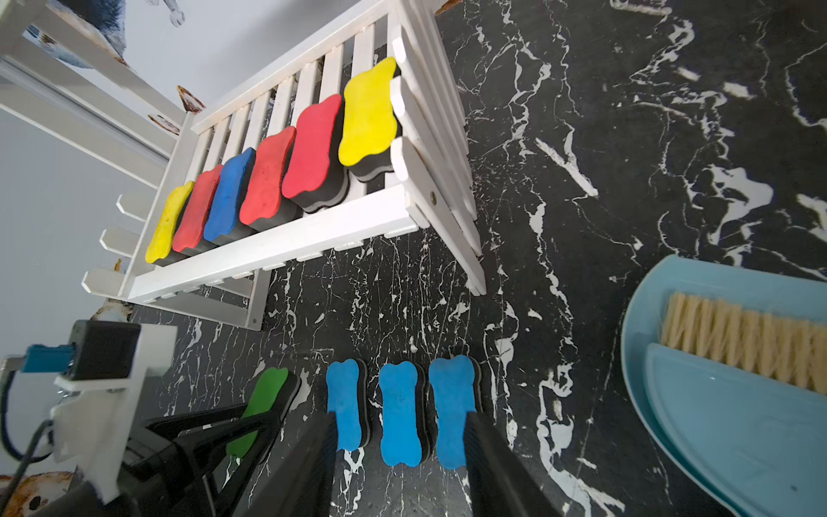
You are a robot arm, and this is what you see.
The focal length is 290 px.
offset to the dustpan at (737, 446), gripper frame: 17.6 centimeters right / 6.0 centimeters down / 3.4 centimeters forward
the brush at (737, 341) distance to camera: 16.7 centimeters
sideways move to the brush at (737, 341): 19.4 centimeters right
